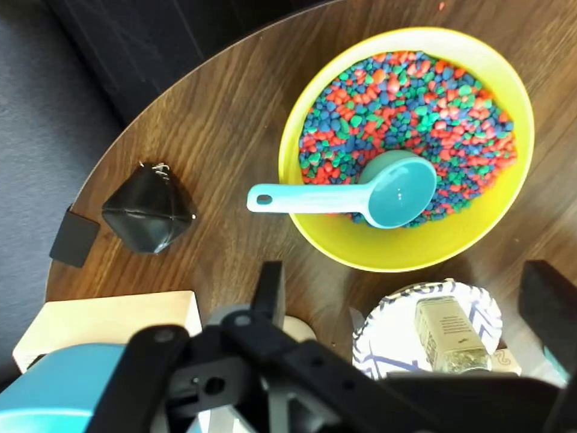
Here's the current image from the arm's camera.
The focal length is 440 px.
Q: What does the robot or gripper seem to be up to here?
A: It seems to be getting ready to pick up or use the scoop in the bowl.
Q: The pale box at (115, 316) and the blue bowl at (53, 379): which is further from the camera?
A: pale box
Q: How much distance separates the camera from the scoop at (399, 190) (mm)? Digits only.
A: 326
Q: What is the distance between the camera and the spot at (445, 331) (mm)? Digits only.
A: 391
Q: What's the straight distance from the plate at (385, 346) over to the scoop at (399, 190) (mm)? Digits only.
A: 205
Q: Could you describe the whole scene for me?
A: A round-edged wooden table is seen from above, with a yellow bowl of colourful pebbles and a light blue scoop resting in it. Nearby are a black pouch, a pale box-like object and a patterned plate with a small box-shaped item on it. Part of a black gripper covers the bottom of the view, and a dark grey surface shows at the left.
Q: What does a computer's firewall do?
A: Blocks unwanted network traffic
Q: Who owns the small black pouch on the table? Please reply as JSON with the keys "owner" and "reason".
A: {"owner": null, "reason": "The photo doesn't show who the pouch belongs to."}
